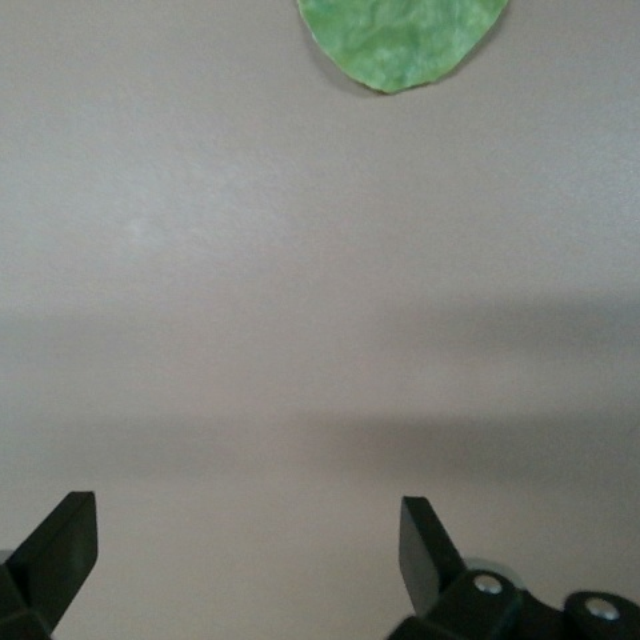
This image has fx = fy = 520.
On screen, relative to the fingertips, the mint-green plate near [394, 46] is higher.
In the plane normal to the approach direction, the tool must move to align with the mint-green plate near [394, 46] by 7 centimetres to the right and 20 centimetres up.
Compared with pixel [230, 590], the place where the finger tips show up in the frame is higher.
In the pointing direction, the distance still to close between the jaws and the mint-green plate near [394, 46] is 13 centimetres.
